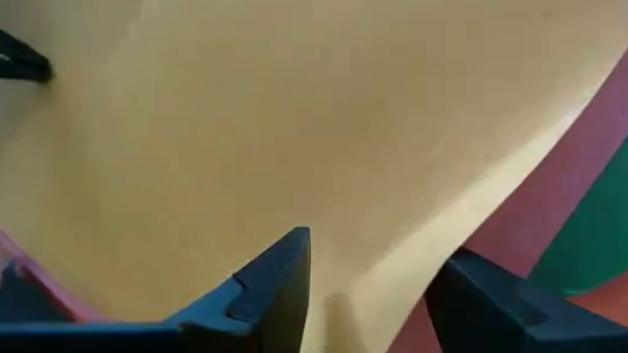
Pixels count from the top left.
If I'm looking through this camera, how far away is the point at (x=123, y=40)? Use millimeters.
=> Depth: 153mm.
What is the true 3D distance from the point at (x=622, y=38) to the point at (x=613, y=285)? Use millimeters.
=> 57mm or so.
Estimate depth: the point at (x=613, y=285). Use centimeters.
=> 8.9cm.
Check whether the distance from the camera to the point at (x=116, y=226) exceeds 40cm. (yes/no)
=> no
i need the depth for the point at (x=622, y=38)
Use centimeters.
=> I'd estimate 8.3cm.
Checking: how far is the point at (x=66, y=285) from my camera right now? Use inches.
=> Depth: 7.4in.
